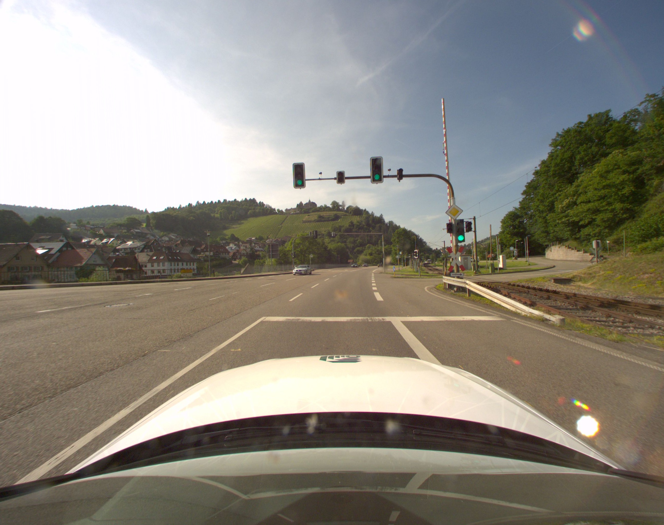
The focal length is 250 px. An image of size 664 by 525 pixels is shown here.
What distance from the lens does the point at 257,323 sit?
6.29 metres

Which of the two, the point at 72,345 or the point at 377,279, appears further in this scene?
the point at 377,279

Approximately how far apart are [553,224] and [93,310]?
7772cm

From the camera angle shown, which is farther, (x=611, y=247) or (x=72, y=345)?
(x=611, y=247)

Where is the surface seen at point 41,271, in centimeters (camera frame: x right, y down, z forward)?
(-7377, 256, 6210)

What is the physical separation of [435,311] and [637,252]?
2243 cm

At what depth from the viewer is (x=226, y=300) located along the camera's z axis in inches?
409

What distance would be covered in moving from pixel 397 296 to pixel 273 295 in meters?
5.86

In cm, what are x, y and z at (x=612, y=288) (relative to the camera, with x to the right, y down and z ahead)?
(1590, 155, 1432)

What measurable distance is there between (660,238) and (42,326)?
33.0 m

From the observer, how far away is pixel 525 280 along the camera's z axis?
64.8 ft

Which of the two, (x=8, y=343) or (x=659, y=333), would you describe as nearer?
(x=8, y=343)

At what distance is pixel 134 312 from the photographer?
7769mm

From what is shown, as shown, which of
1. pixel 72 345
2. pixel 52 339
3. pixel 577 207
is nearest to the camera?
pixel 72 345

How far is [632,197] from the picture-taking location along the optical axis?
38.3 m

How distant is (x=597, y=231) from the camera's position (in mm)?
41736

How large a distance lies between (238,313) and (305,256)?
72429 mm

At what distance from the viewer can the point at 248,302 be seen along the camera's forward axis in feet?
31.7

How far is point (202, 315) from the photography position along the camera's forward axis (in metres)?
7.36

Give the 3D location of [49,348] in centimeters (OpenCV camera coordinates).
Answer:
(-513, 154, 443)

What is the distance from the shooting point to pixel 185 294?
485 inches

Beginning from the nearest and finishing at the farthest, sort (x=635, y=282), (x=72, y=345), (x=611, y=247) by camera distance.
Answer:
(x=72, y=345) → (x=635, y=282) → (x=611, y=247)

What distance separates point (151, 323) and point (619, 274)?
24.0 m
